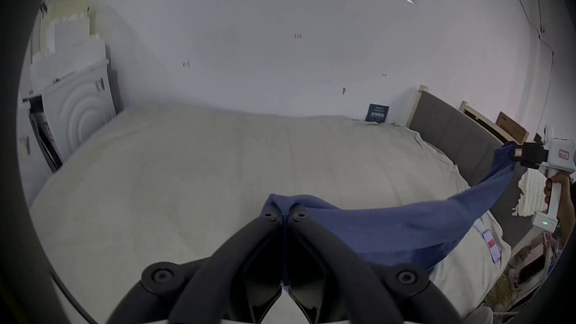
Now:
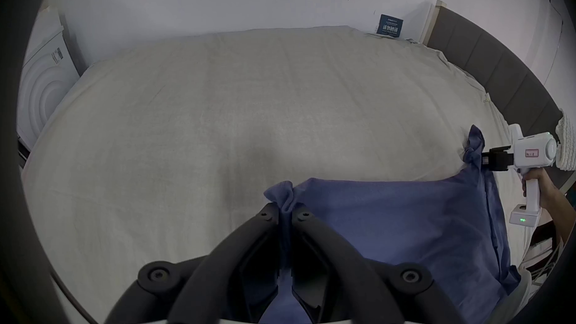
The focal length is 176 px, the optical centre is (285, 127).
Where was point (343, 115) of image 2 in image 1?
[319, 194]
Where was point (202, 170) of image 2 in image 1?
[236, 216]
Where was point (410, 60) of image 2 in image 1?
[385, 147]
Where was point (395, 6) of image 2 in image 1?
[382, 95]
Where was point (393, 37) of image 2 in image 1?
[378, 123]
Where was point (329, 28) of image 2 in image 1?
[325, 118]
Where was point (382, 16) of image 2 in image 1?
[371, 105]
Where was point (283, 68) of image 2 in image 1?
[287, 158]
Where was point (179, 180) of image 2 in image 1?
[223, 219]
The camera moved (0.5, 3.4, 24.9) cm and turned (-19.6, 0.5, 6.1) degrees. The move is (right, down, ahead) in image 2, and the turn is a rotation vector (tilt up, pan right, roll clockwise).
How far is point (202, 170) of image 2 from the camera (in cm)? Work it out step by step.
In image 1: (236, 216)
Lens distortion: too large to triangulate
Estimated depth ≈ 23.4 cm
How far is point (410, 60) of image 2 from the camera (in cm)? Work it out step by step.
In image 1: (385, 147)
Lens distortion: too large to triangulate
Estimated depth ≈ 55.8 cm
